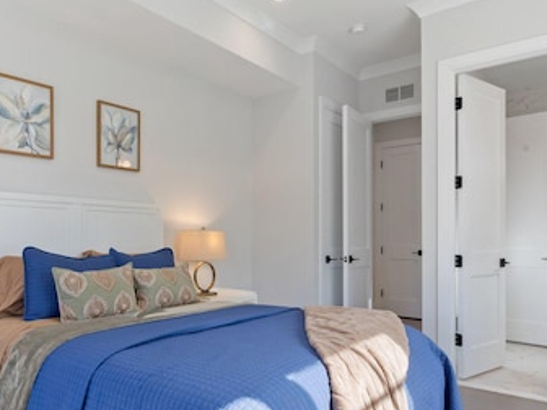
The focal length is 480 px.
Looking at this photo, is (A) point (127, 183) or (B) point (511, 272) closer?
(A) point (127, 183)

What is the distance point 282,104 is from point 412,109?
130 centimetres

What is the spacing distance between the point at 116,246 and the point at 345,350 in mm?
2137

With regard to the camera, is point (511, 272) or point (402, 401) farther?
point (511, 272)

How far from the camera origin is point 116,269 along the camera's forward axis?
2.64 m

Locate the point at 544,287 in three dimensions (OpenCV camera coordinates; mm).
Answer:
(2654, 836, 5109)

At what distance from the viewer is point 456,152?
3.85m

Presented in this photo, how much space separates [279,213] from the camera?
4.66 metres

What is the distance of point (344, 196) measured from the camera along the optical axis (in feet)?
14.6

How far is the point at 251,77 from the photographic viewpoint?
14.0ft

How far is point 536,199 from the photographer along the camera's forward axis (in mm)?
5218

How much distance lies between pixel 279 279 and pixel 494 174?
2003mm

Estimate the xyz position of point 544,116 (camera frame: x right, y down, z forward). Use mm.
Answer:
(2665, -868, 5252)

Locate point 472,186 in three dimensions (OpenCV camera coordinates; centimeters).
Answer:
(150, -13, 392)

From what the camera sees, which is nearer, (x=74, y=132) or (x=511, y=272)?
(x=74, y=132)

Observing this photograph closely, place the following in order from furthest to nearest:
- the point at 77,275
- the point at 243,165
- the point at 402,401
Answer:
the point at 243,165, the point at 77,275, the point at 402,401

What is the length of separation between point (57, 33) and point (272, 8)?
1.68 metres

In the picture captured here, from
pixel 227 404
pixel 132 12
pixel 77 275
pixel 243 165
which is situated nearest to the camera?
pixel 227 404

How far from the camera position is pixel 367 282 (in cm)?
500

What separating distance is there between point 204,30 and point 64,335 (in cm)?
241

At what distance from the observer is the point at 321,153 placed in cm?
458

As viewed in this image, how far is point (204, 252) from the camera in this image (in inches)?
148

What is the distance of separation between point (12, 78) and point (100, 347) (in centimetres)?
198
